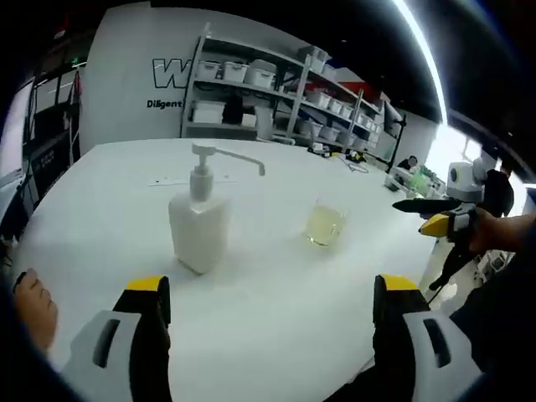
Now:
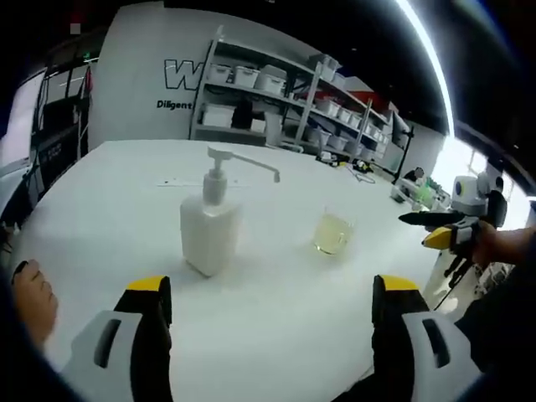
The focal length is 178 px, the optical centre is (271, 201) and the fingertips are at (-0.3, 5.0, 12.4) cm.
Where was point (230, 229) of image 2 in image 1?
[220, 224]
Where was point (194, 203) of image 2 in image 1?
[182, 200]
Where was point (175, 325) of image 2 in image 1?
[173, 324]
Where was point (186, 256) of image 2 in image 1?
[177, 255]
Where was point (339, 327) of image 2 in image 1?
[334, 320]
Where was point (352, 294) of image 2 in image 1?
[346, 285]
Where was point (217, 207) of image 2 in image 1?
[204, 203]
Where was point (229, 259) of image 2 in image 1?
[220, 255]
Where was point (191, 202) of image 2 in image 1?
[179, 199]
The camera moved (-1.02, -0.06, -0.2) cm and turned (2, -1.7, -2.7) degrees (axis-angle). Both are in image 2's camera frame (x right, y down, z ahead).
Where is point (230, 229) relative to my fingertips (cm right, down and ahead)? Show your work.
In image 1: (220, 224)
Lens distortion: small
With the camera's turn undone = (220, 224) rotated by (-2, 1.7, 2.7) degrees = (224, 228)
Disparity in x = 224 - 230 = -6 px, too small to triangulate
Depth ≈ 24.1 cm
Right of the camera ≈ -5.7 cm
Down from the camera ≈ 3.9 cm
From the fingertips = (right, down, depth) - fingertips = (-5.7, 3.9, 24.1) - (-0.3, 5.0, 12.4) = (-5.4, -1.1, 11.7) cm
Is that point where the fingertips would close? no
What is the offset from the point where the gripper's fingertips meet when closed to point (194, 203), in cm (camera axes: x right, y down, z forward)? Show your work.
In image 1: (182, 200)
Lens distortion: small
With the camera's turn undone = (182, 200) rotated by (-2, 1.7, 2.7) degrees = (189, 202)
Disparity in x = 189 - 194 = -5 px, too small to triangulate
Depth ≈ 21.2 cm
Right of the camera ≈ -9.8 cm
Down from the camera ≈ 0.3 cm
From the fingertips = (right, down, depth) - fingertips = (-9.8, 0.3, 21.2) - (-0.3, 5.0, 12.4) = (-9.5, -4.7, 8.8) cm
Is that point where the fingertips would close? no
